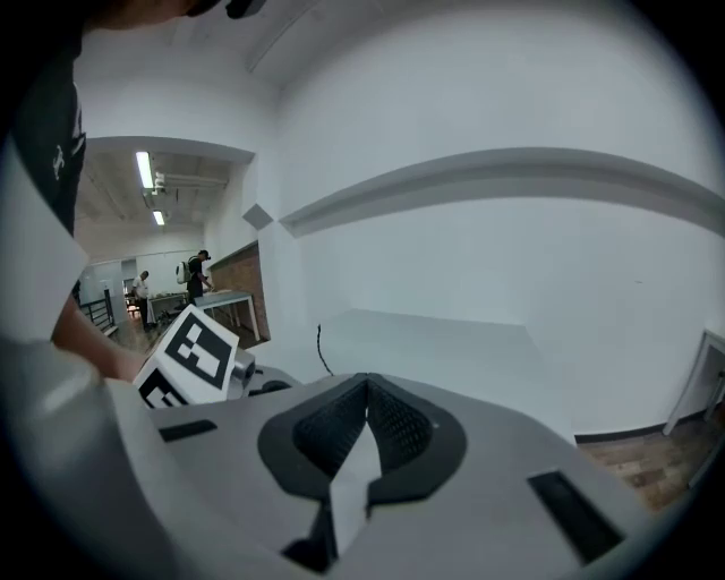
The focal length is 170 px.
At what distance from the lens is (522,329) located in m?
0.607

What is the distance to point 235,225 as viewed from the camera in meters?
2.267

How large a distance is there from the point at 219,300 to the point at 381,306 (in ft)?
8.354

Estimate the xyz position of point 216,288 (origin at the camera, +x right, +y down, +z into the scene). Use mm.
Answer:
(-4470, -114, 4235)

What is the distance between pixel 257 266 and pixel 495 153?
8.970ft

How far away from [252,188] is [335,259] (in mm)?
1079

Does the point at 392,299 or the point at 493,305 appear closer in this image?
the point at 493,305

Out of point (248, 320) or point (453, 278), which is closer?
point (453, 278)

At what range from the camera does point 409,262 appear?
3.131 ft

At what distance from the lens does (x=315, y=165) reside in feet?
3.369

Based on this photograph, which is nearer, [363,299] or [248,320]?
[363,299]

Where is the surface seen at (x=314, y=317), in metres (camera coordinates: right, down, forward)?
(-0.473, 0.242, 1.559)

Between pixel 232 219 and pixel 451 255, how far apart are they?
3.205 m

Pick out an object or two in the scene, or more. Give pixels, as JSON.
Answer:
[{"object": "cord", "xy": [318, 341]}]

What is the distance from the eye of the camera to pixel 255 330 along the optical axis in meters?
2.606

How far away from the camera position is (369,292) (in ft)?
3.773

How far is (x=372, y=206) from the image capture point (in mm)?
1024

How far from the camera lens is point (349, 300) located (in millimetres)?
1268
